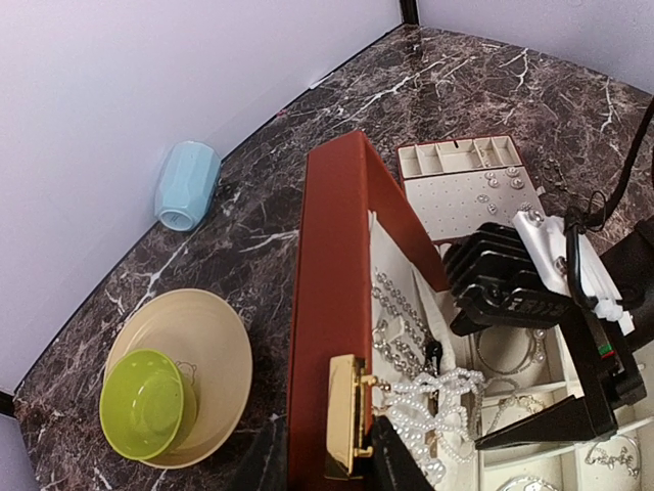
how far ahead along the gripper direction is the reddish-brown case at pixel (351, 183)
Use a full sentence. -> The approach depth from the fingertips to the reddish-brown case at pixel (351, 183) is about 0.066 meters.
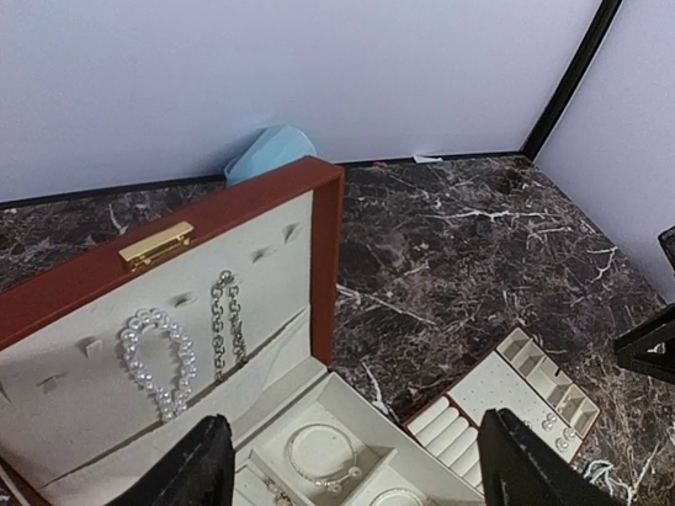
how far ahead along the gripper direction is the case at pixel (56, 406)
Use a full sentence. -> The approach depth from the fingertips to the case at pixel (56, 406) is about 0.034 meters.
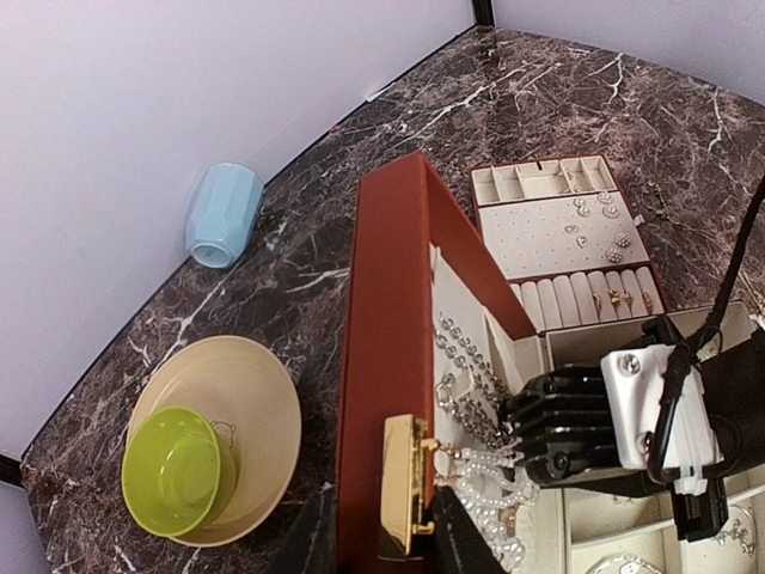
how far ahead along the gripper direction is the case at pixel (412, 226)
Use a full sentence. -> The approach depth from the fingertips to the case at pixel (412, 226) is about 0.061 meters.
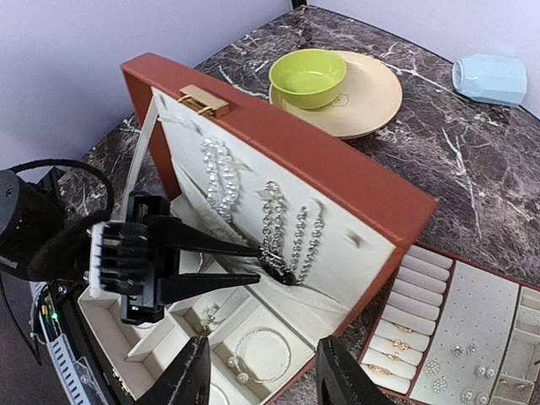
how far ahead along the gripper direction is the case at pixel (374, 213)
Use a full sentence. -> The approach depth from the fingertips to the case at pixel (374, 213) is about 0.023 meters.
